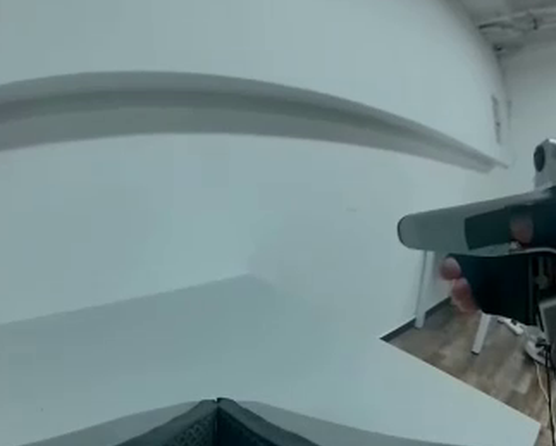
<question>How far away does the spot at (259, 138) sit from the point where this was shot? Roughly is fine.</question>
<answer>Approximately 108 centimeters.</answer>
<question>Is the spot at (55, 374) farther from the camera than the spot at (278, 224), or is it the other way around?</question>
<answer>The spot at (278, 224).</answer>
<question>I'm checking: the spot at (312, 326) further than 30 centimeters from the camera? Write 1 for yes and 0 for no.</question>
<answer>1</answer>
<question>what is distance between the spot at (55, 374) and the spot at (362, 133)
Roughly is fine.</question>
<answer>Approximately 165 centimeters.</answer>
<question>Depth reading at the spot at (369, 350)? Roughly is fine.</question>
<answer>Approximately 53 centimeters.</answer>
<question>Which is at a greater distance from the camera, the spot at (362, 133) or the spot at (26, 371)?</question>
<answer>The spot at (362, 133).</answer>
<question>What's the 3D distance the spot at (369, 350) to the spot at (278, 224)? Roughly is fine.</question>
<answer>Approximately 71 centimeters.</answer>
